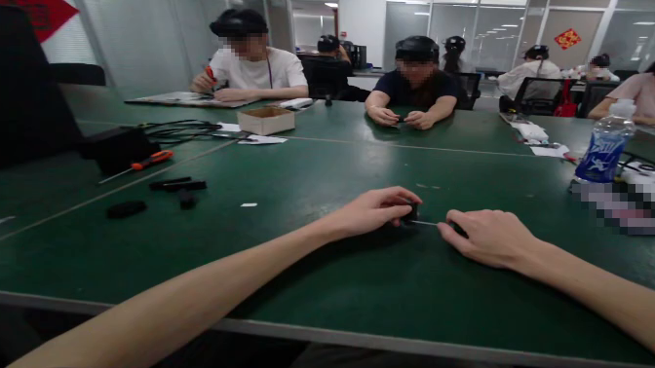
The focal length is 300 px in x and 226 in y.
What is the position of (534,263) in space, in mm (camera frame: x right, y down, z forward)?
(220, 116, 305)

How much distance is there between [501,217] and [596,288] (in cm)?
12.6

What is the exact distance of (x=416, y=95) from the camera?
4.089ft

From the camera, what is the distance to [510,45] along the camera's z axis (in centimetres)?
416.5

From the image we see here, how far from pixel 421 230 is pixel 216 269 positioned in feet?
0.806

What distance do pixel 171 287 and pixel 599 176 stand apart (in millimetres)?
688

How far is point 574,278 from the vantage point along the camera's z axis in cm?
27.8

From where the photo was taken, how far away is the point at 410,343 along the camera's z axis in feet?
0.982

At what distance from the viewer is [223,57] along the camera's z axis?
1.538m

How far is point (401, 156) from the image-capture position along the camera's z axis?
744 millimetres

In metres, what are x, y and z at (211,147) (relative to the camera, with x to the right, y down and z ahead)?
(-0.265, -0.124, 0.815)

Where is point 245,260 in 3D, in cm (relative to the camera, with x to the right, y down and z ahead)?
(-7.2, 9.4, 34.6)

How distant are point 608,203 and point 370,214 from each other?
46.4cm

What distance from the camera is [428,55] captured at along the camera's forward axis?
107.8 centimetres

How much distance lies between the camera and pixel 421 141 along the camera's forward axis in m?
0.878

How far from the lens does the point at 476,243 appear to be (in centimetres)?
35.1
